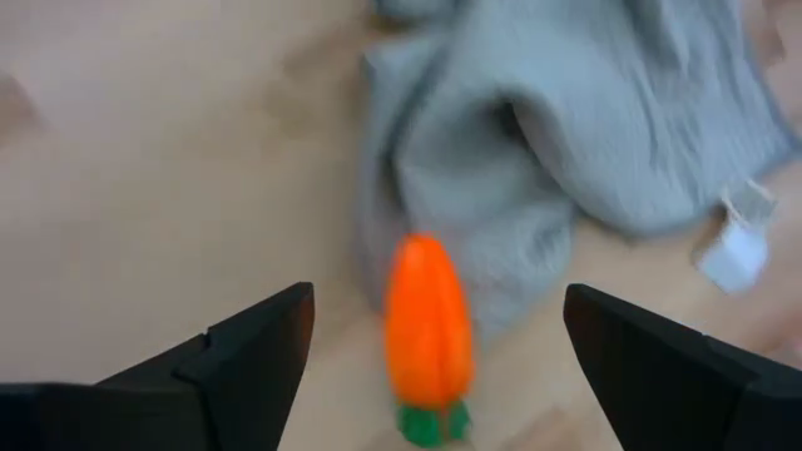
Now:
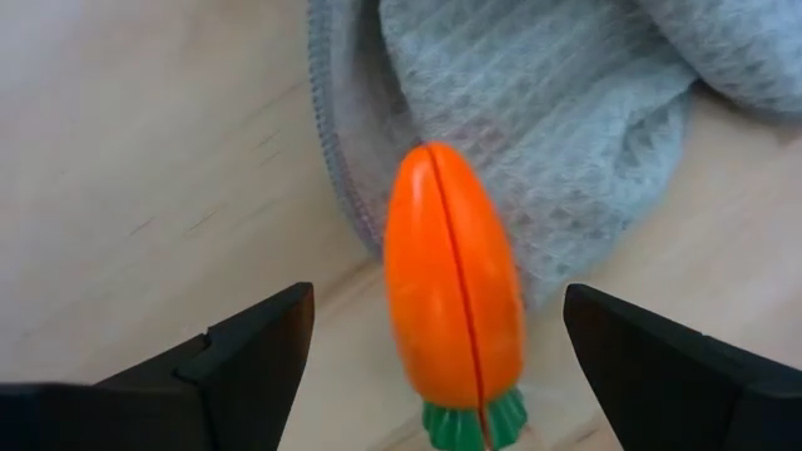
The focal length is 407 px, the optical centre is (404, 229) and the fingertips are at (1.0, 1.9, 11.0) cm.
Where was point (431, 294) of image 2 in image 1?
[417, 330]
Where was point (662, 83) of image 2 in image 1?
[556, 208]
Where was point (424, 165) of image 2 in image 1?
[417, 248]
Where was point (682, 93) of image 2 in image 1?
[568, 214]
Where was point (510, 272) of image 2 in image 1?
[467, 319]
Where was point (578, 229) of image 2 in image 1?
[508, 296]
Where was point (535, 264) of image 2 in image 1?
[482, 317]
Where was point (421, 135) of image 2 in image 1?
[414, 231]
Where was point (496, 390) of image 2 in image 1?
[454, 396]
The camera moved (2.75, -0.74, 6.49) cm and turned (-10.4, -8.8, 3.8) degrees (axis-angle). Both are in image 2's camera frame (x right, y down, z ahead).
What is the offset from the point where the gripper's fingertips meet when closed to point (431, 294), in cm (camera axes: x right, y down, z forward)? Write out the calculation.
Match in image 1: (417, 330)
Lens distortion: small
Without the rotation = (417, 330) rotated by (10.4, 8.8, -3.8) degrees = (483, 252)
Disparity in x = 483 − 431 = 52 px
Pixels from centre = 483 − 404 = 79 px
Depth = (focal length × move right − pixels from centre × move ahead) / disparity = (407 × 2.75 − 79 × 6.49) / 52 = (1119.25 − 512.71) / 52 = 606.54 / 52 = 11.7 cm
Right of the camera = (x − centre x) × depth / focal length = (431 − 404) × 11.7 / 407 = 0.8 cm
Down from the camera = (y − centre y) × depth / focal length = (294 − 229) × 11.7 / 407 = 1.9 cm
From the fingertips = (right, down, depth) − fingertips = (0.8, 1.9, 11.7) − (1.0, 1.9, 11.0) = (-0.2, 0.0, 0.7) cm
Between the fingers? maybe
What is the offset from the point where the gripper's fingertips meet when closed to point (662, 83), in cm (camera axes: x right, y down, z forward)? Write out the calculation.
Match in image 1: (556, 208)
Lens distortion: small, but the parallax is too slight for a reliable depth
Depth ≈ 12.1 cm
Right of the camera = (x − centre x) × depth / focal length = (662 − 404) × 12.1 / 407 = 7.7 cm
Down from the camera = (y − centre y) × depth / focal length = (83 − 229) × 12.1 / 407 = -4.3 cm
From the fingertips = (right, down, depth) − fingertips = (7.7, -4.3, 12.1) − (1.0, 1.9, 11.0) = (6.7, -6.2, 1.1) cm
Between the fingers? no
